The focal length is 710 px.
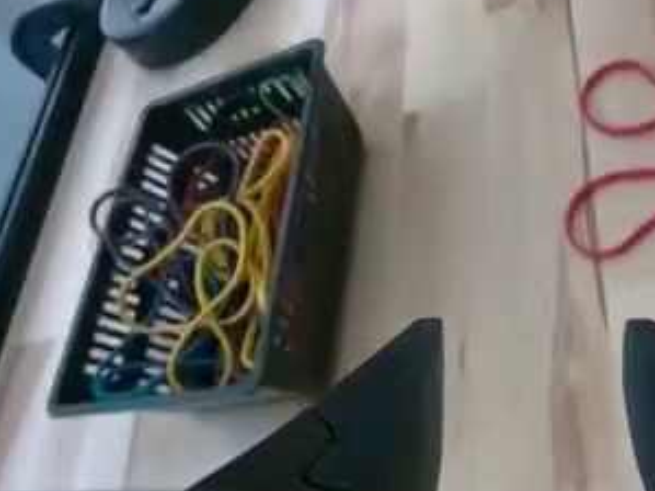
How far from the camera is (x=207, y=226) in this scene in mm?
318

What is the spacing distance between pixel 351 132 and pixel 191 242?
0.279 feet

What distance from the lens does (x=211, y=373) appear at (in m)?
0.30

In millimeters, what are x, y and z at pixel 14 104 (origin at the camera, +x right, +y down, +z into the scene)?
(-1114, -519, 2838)

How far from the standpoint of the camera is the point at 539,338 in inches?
9.50

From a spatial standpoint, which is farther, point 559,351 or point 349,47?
point 349,47

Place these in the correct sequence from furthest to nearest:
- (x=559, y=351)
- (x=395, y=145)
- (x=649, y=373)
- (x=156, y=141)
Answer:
1. (x=156, y=141)
2. (x=395, y=145)
3. (x=559, y=351)
4. (x=649, y=373)

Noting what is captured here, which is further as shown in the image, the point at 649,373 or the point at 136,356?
the point at 136,356

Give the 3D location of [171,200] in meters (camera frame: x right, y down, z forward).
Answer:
(-0.067, -0.021, 0.340)

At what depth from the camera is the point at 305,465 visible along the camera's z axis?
64 mm

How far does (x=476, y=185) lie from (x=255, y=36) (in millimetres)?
214

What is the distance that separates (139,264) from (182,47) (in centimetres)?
19.0

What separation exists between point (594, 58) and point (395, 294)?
0.421 ft

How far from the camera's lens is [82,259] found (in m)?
0.45

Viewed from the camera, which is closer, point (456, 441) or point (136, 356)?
point (456, 441)

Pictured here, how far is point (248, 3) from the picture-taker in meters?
0.47

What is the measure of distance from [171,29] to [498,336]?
31.4 centimetres

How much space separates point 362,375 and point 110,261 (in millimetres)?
268

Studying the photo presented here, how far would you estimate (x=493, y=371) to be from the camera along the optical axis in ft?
0.81

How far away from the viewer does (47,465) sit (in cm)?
38.2

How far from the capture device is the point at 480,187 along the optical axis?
287mm

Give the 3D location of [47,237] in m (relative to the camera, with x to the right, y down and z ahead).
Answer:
(-0.171, -0.005, 0.486)

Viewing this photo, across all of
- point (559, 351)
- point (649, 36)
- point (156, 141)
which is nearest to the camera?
point (559, 351)
